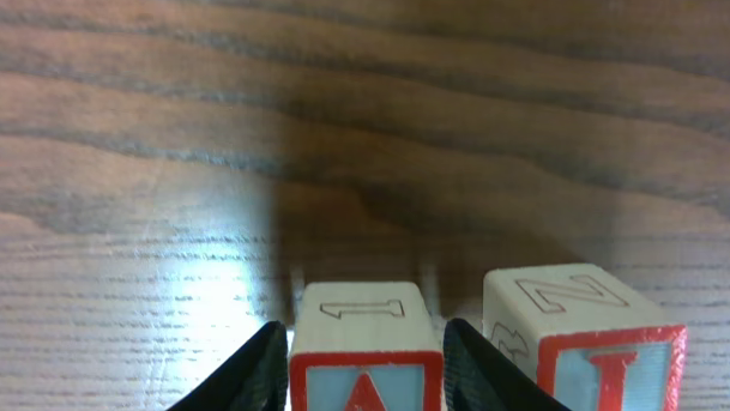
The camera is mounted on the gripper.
1. please estimate depth for point [101, 355]
(in inches) A rough figure will do.
4 inches
2. Guess how far point [625, 236] is from the lens. (in inches) A rough figure will do.
4 inches
3. For this image, is the camera closer to point [682, 171] or not, when compared with point [360, 325]? (Y/N)
N
4. So how far is point [544, 68] from point [682, 171]? (in inches) A rough figure will do.
2 inches
5. What is the distance between the camera and point [42, 370]? (in inches) A rough figure will do.
4 inches
6. What is the distance between the camera and point [544, 68]? (in inches) A rough figure will do.
4 inches
7. Length of the straight line joining point [101, 355] and point [625, 236]? (in inches) A rough figure will do.
6 inches
